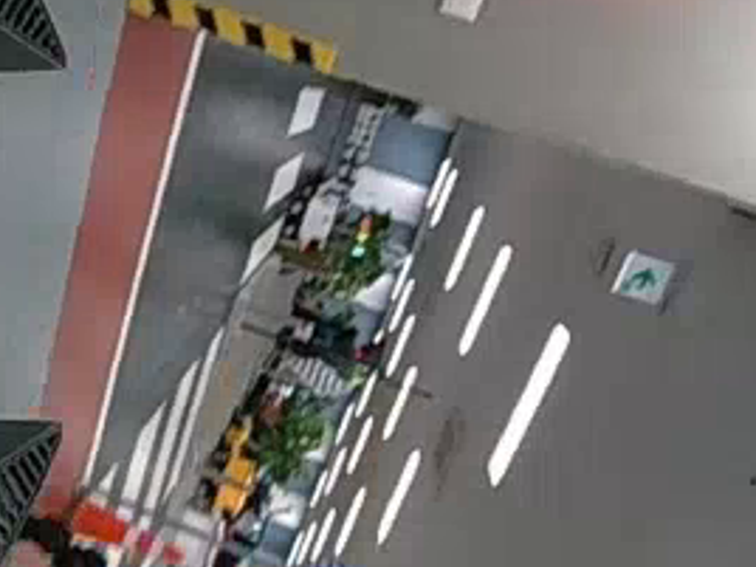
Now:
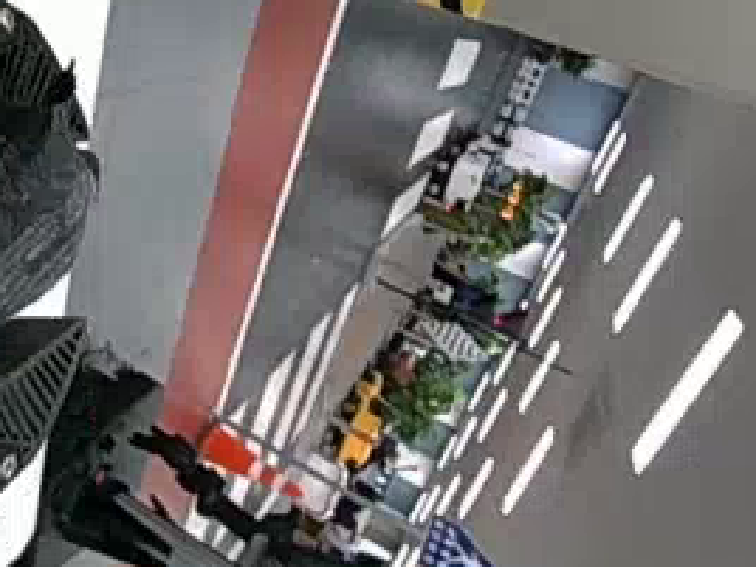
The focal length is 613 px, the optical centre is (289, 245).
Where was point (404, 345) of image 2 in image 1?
[270, 386]
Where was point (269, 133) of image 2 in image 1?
[127, 185]
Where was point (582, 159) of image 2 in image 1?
[419, 194]
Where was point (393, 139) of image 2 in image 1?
[248, 186]
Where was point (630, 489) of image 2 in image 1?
[490, 502]
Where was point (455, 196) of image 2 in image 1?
[309, 236]
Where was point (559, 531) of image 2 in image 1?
[433, 551]
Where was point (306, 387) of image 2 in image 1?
[175, 443]
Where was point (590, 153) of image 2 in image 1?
[426, 189]
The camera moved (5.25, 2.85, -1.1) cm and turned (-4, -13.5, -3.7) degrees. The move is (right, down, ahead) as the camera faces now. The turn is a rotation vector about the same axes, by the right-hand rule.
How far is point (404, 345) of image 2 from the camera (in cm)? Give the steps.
Same point in image 1: (270, 386)
Lens distortion: small
Corrected for the turn = (270, 386) rotated by (4, 13.5, 3.7) degrees = (408, 347)
Parallax in x = 408 − 404 = 4 px, too small to triangulate
Estimated depth ≈ 844.3 cm
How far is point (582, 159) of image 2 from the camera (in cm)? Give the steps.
Same point in image 1: (419, 194)
Lens distortion: small
Corrected for the turn = (419, 194) rotated by (4, 13.5, 3.7) degrees = (588, 159)
Parallax in x = 588 − 582 = 6 px, too small to triangulate
Estimated depth ≈ 793.9 cm
